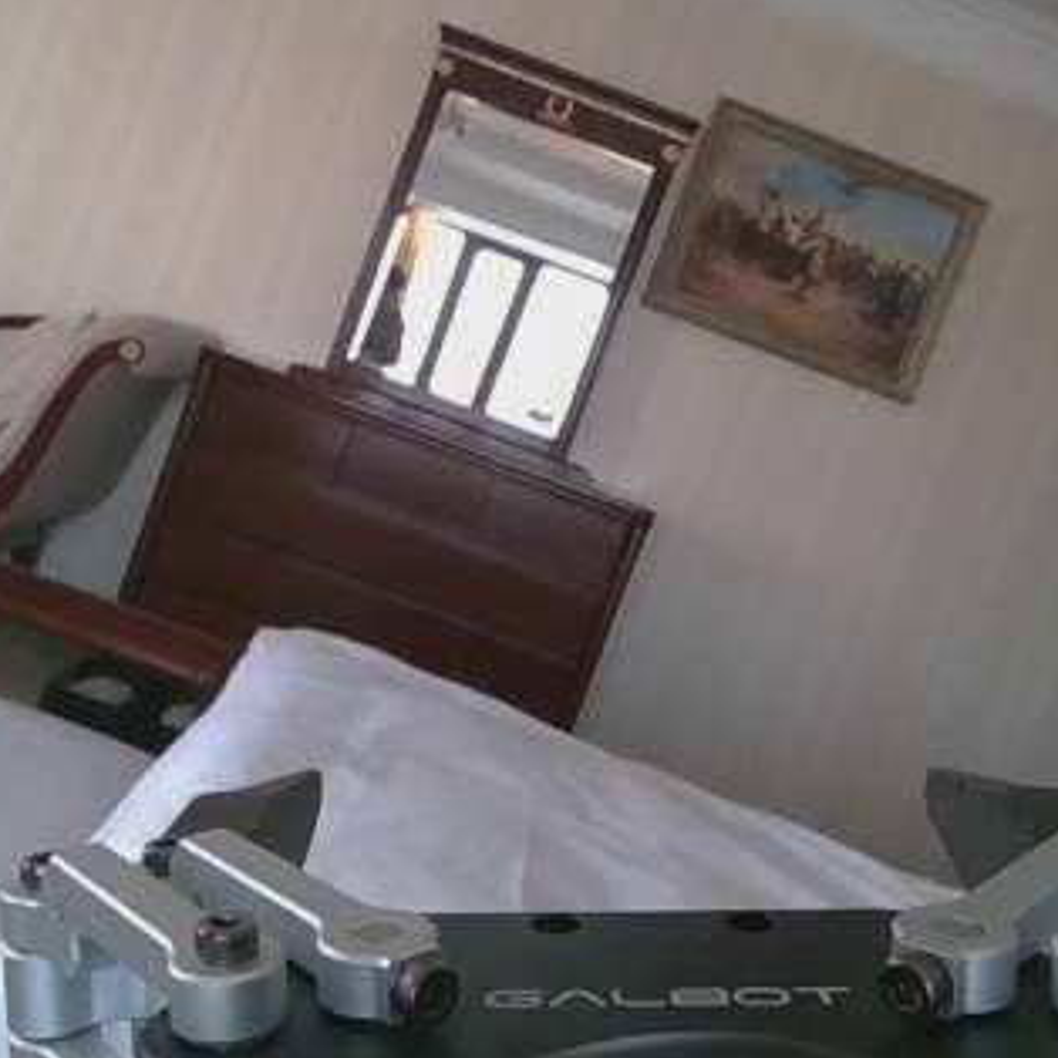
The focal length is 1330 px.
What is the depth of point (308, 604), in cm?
325.0
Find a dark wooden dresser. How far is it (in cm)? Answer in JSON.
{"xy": [315, 507], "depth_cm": 323.4}
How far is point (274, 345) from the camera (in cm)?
365.0
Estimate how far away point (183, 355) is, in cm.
310.5
